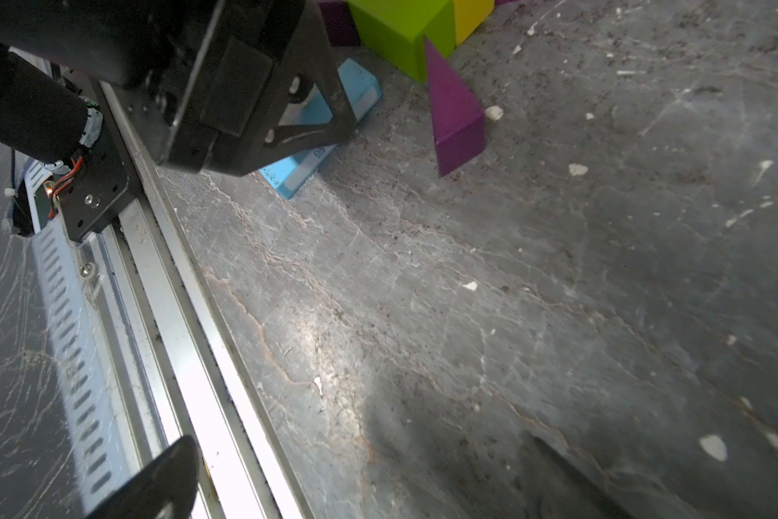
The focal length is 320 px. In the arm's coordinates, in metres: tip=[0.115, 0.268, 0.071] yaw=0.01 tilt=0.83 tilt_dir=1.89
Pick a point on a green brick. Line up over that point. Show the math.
Green brick: at (398, 9)
Spot straight below the gripper: (408, 425)
Error right in the image ≈ 0.010 m, ignoring height (the point only appears left of the landing spot because of the viewpoint)
Error up in the image ≈ 0.197 m
Image right, in the arm's axes = (cos(yaw), sin(yaw)) = (cos(0.01), sin(0.01)) = (1.000, 0.010)
Image up, in the arm's axes = (-sin(yaw), cos(yaw)) = (-0.010, 1.000)
Move = error right * image right + error up * image up = 0.010 * (1.000, 0.010) + 0.197 * (-0.010, 1.000) = (0.008, 0.197) m
Goal = tip + move = (0.115, 0.268) + (0.008, 0.197) = (0.123, 0.465) m
Length of the move = sqrt(0.008^2 + 0.197^2) = 0.197 m
Lined up already (within 0.02 m)? 0.197 >= 0.02, so no
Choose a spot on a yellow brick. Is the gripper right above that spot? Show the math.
Yellow brick: at (479, 4)
Spot straight below the gripper: (408, 425)
Error right in the image ≈ 0.052 m
Error up in the image ≈ 0.203 m
Image right, in the arm's axes = (cos(yaw), sin(yaw)) = (cos(0.01), sin(0.01)) = (1.000, 0.010)
Image up, in the arm's axes = (-sin(yaw), cos(yaw)) = (-0.010, 1.000)
Move = error right * image right + error up * image up = 0.052 * (1.000, 0.010) + 0.203 * (-0.010, 1.000) = (0.050, 0.204) m
Goal = tip + move = (0.115, 0.268) + (0.050, 0.204) = (0.165, 0.472) m
Length of the move = sqrt(0.050^2 + 0.204^2) = 0.210 m
Lined up (within 0.02 m)? 0.210 >= 0.02, so no
